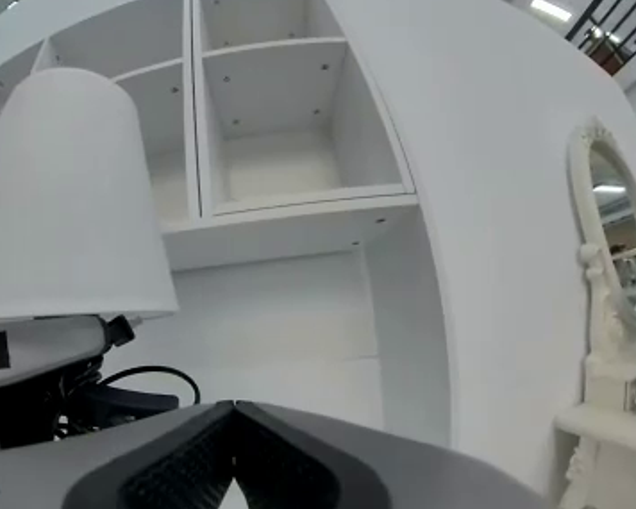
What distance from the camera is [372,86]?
1.420 ft

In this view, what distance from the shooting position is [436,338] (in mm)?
403

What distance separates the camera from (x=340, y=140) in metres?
0.600

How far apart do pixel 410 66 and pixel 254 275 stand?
31.80 inches

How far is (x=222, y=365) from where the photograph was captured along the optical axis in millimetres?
517

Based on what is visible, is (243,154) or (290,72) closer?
(290,72)

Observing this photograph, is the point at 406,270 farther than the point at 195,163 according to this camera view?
Yes

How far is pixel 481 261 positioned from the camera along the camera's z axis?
0.681 metres

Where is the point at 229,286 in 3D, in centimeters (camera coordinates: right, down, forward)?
(-18.5, 6.8, 54.9)

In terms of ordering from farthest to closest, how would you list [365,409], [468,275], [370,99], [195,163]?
1. [468,275]
2. [365,409]
3. [370,99]
4. [195,163]

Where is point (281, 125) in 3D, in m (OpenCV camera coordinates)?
(-0.074, -0.306, 0.618)

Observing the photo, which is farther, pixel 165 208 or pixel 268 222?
pixel 165 208

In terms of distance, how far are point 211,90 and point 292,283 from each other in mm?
421

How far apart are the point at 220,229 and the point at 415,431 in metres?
0.479

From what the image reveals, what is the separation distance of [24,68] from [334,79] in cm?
87.5

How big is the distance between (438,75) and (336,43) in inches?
21.47

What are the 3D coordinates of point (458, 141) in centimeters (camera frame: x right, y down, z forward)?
(40.5, -31.3, 75.2)

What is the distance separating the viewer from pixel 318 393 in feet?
1.770

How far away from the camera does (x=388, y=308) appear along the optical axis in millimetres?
533

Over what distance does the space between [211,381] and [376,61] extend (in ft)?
3.278

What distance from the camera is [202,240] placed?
0.348 m

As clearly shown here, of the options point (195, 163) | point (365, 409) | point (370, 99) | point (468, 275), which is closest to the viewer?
point (195, 163)

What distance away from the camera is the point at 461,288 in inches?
25.75
